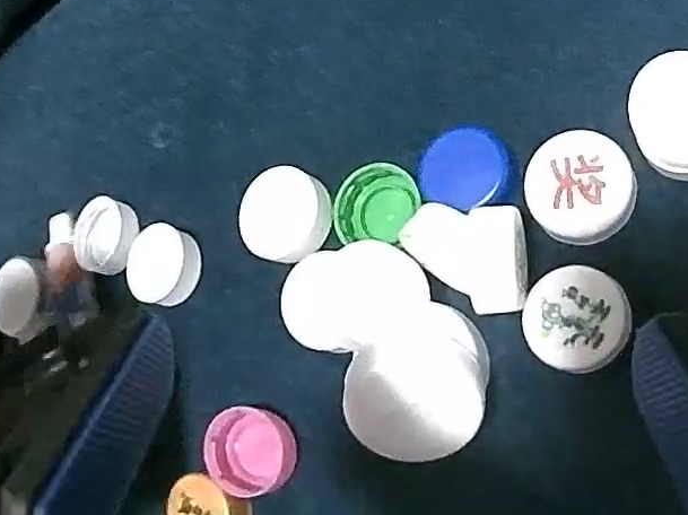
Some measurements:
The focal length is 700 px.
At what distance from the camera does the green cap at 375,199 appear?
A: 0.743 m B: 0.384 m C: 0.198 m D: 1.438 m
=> C: 0.198 m
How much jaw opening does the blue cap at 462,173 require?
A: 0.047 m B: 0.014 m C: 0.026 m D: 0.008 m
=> C: 0.026 m
